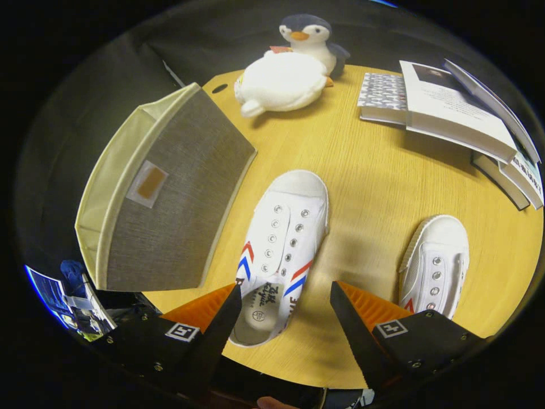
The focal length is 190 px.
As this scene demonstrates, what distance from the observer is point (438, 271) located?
111 millimetres

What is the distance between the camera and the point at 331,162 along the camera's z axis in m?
0.253

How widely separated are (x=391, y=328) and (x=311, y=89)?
0.327 meters

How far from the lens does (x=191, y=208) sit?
8.28 inches

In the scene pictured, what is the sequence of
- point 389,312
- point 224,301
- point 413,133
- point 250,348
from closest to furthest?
point 389,312
point 224,301
point 250,348
point 413,133

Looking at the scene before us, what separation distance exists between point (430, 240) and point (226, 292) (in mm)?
202

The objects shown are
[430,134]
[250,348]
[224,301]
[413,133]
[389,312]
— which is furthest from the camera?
[413,133]

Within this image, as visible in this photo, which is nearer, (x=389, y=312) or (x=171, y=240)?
(x=389, y=312)

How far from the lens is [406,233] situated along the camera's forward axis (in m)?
0.180

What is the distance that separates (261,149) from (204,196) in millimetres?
144

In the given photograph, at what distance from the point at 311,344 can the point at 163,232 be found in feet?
0.770

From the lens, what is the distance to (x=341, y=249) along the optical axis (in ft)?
0.669

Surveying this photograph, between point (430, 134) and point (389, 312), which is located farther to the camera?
point (430, 134)

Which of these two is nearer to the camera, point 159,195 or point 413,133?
point 159,195

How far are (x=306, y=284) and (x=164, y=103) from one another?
0.327m

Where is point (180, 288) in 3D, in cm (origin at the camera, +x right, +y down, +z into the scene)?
(-13.2, 13.2, 21.2)

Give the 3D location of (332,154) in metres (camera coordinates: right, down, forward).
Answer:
(0.087, -0.085, 0.257)

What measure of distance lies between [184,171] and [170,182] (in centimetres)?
2.2

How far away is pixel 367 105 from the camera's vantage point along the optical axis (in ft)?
0.712

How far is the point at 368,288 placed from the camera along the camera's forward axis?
0.173m

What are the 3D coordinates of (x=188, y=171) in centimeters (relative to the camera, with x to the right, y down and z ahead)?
(-9.5, -4.2, 19.1)

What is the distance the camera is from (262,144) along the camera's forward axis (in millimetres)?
314

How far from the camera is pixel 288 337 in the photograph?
178 mm
